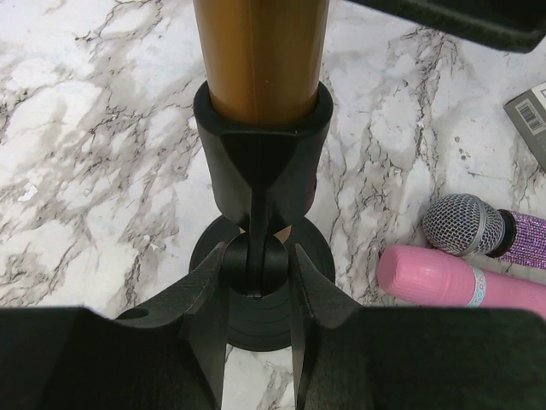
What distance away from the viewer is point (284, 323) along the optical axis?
0.816ft

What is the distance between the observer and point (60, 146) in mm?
273

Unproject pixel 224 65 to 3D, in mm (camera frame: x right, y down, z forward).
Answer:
(-12, -35, 81)

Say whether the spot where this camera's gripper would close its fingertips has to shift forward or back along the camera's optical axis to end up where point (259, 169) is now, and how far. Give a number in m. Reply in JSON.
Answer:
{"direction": "back", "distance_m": 0.051}

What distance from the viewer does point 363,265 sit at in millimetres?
277

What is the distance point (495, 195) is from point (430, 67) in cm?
13.9

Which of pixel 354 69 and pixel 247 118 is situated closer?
pixel 247 118

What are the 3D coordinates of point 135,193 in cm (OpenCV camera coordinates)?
(-11.4, -1.3, 27.1)

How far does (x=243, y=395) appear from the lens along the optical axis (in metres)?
0.245

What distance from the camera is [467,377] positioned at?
3.0 centimetres

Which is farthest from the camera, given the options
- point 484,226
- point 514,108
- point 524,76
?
point 524,76

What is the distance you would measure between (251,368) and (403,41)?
1.099 ft

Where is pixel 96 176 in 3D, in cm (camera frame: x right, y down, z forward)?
(-14.6, -2.7, 27.1)

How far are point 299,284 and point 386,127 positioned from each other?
0.251m

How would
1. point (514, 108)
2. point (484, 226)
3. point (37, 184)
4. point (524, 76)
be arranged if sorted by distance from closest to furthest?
point (484, 226) → point (37, 184) → point (514, 108) → point (524, 76)

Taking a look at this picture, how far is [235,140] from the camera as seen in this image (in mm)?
93

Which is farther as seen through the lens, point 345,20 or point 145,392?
point 345,20

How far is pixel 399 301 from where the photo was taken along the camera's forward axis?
0.895ft

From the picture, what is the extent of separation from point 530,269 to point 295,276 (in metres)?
0.286

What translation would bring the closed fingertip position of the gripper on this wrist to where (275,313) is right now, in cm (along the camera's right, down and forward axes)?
(0.7, 5.9, 10.0)

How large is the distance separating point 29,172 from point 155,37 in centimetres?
16.1

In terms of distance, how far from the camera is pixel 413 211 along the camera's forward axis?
29.3 centimetres

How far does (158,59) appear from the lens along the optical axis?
11.85 inches

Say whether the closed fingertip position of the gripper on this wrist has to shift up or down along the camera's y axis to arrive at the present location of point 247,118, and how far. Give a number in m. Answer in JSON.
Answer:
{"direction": "up", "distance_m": 0.043}

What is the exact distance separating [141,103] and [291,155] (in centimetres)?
24.2

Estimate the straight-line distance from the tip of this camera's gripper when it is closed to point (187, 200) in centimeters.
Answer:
14.4
